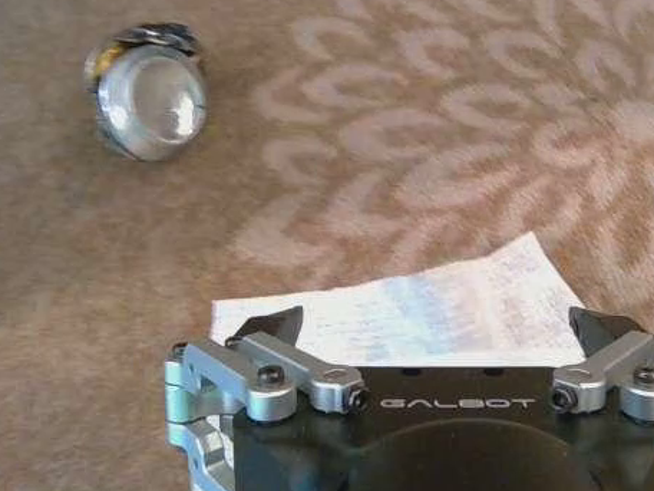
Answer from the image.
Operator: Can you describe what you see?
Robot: My gripper is above a brown carpet with a pale petal-like pattern, with a white printed sheet of paper between its fingers and a crushed silvery can-like object lying further off on the left.
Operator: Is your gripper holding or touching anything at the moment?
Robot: Perhaps the white paper; contact isn't clear.
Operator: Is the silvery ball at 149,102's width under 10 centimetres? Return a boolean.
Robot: True
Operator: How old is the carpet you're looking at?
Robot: I can't tell the carpet's age from this picture.
